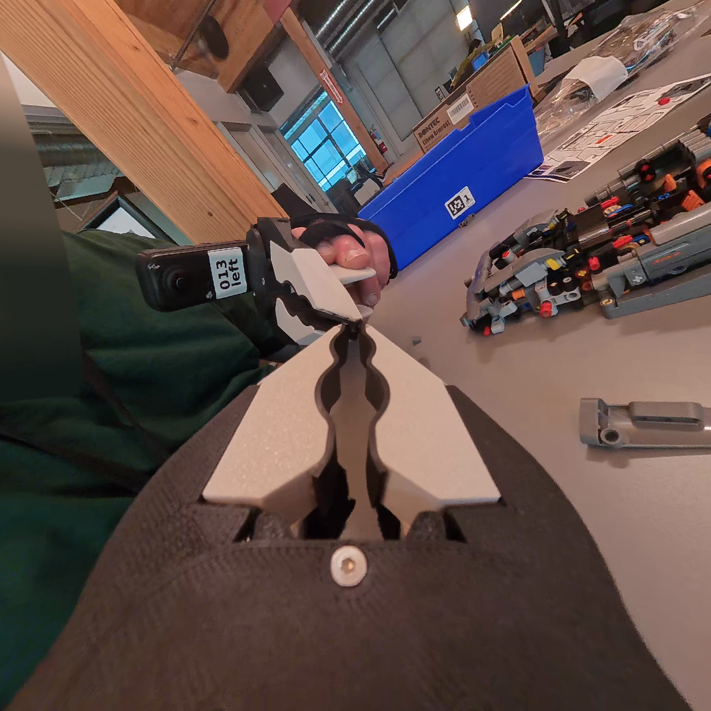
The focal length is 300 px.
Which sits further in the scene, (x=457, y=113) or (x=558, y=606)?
(x=457, y=113)

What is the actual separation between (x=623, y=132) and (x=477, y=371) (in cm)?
37.5

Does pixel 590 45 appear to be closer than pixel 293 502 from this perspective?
No

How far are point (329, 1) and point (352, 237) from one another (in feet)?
22.54

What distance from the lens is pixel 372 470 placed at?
7.4 centimetres

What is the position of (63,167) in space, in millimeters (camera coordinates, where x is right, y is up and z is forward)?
(-2535, 1633, 2628)

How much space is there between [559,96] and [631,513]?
63.4cm

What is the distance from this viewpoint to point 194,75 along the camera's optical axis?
3.85 m

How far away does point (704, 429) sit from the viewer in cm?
12.9

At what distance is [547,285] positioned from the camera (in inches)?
8.77

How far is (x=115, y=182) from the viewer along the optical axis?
132.40 inches

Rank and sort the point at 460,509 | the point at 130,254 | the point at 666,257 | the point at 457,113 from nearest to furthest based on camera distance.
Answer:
the point at 460,509 → the point at 666,257 → the point at 130,254 → the point at 457,113

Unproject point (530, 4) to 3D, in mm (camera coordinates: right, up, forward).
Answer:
(2557, 5104, 4458)

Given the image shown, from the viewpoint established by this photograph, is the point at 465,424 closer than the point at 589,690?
No

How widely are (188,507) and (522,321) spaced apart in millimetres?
260

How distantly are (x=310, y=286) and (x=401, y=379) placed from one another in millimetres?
94

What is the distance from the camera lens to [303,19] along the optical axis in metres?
4.57

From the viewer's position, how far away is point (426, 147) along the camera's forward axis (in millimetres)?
910

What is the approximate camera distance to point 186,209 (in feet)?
2.26

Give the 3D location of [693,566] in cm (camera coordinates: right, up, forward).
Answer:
(11.8, -7.3, 10.7)

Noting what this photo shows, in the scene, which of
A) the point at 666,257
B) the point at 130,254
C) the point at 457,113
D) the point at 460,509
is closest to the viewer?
the point at 460,509

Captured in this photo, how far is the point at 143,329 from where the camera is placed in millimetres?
296

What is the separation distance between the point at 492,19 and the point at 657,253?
7.18 metres
